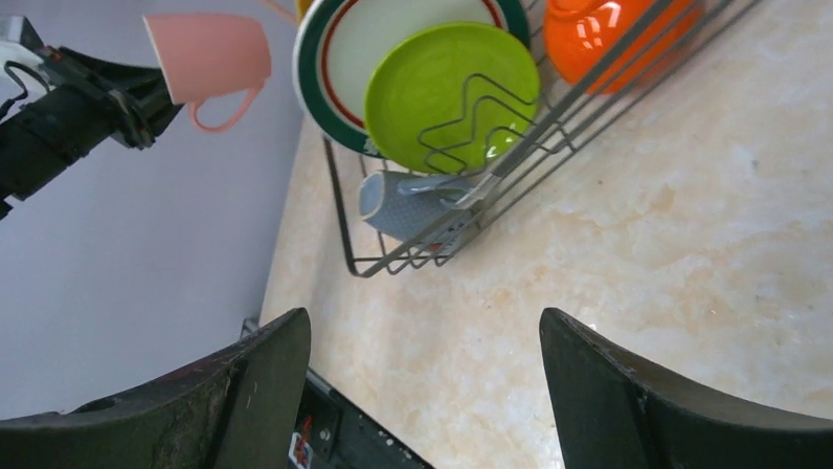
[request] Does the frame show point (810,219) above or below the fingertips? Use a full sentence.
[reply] Point (810,219) appears above the fingertips in the frame.
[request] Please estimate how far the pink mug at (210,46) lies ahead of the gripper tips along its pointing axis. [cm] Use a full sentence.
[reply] The axial distance from the jaws to the pink mug at (210,46) is 35.4 cm.
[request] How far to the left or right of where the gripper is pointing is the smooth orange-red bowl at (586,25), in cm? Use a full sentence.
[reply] Compared with the fingertips, the smooth orange-red bowl at (586,25) sits off to the side by 10.5 cm to the right.
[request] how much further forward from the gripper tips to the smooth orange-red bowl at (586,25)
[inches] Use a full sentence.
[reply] The gripper's remaining advance to be level with the smooth orange-red bowl at (586,25) is 9.1 in.
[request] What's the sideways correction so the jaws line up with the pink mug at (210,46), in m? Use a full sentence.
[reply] Seen from the wrist camera, the pink mug at (210,46) is offset from the fingertips by 0.215 m to the left.
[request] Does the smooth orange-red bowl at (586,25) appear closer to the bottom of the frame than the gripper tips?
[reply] No.
